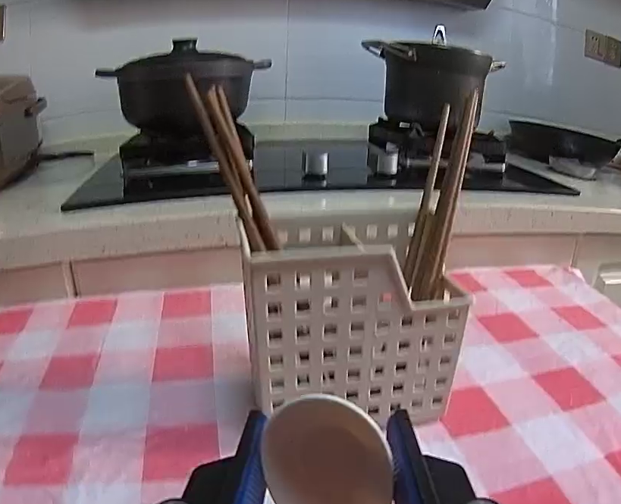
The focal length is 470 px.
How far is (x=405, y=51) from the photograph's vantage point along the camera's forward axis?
754 millimetres

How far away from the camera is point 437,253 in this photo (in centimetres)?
32.8

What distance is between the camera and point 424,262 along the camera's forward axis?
1.092 ft

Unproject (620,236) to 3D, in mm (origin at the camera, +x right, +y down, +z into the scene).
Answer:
(535, -44, 686)

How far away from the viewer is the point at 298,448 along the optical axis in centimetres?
10.7

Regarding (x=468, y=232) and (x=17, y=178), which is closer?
(x=468, y=232)

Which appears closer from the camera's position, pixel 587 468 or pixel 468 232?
pixel 587 468

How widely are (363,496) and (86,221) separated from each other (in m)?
0.495

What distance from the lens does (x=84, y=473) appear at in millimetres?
275

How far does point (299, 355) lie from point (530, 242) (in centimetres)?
48.3

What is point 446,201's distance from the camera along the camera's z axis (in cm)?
33.4

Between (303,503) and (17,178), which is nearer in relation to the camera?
(303,503)

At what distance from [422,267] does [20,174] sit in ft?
2.606

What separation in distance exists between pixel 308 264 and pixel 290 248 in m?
0.079

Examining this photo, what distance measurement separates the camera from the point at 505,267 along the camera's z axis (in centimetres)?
63.1

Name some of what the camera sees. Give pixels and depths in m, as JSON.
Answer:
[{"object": "spoon", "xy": [328, 480], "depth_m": 0.105}, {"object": "white basket", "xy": [351, 336], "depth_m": 0.286}, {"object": "checked tabletop", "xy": [44, 442], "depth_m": 0.299}]

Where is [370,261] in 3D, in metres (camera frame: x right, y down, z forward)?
(0.034, 0.005, 0.268)

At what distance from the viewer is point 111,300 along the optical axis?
52.2 cm
